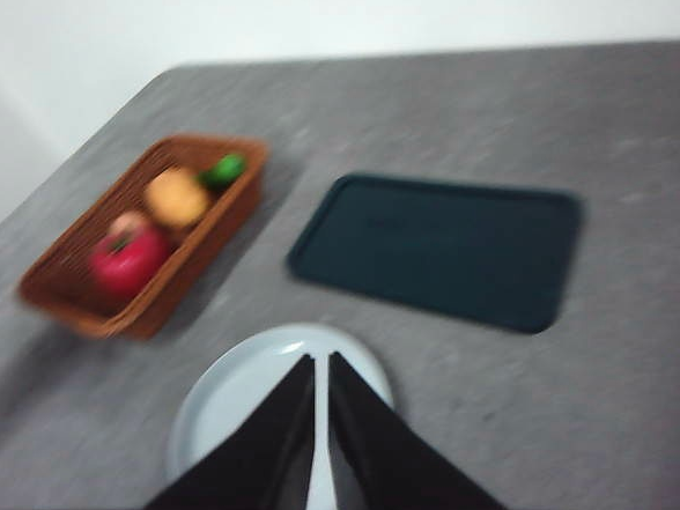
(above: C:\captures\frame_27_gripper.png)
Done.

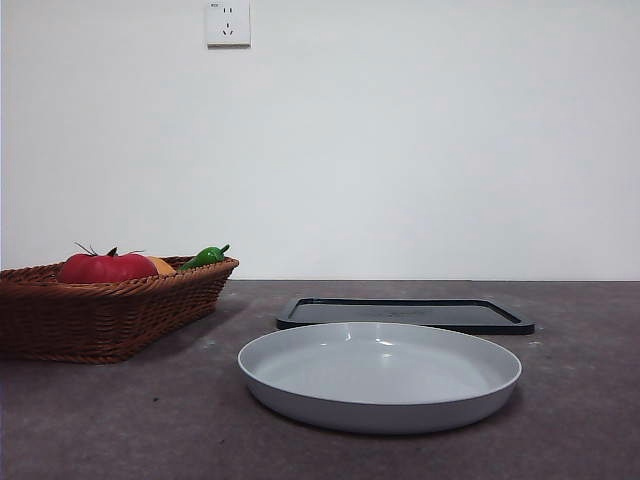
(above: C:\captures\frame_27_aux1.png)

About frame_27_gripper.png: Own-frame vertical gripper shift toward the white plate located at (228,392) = down
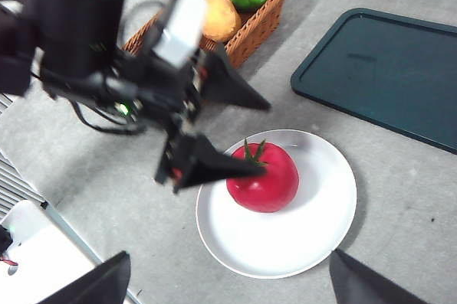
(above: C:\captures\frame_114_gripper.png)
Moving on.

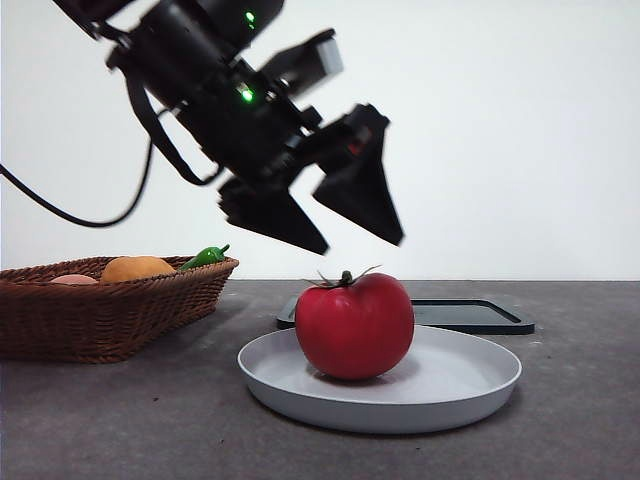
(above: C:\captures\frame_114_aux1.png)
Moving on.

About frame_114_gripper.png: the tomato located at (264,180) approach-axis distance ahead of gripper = 22.1 cm
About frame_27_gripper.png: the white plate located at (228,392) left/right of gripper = left
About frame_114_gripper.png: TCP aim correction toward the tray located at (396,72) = right: 20.5 cm / up: 3.9 cm
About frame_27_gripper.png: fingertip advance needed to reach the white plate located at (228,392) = 28.4 cm
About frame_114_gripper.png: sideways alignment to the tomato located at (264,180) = right: 3.4 cm
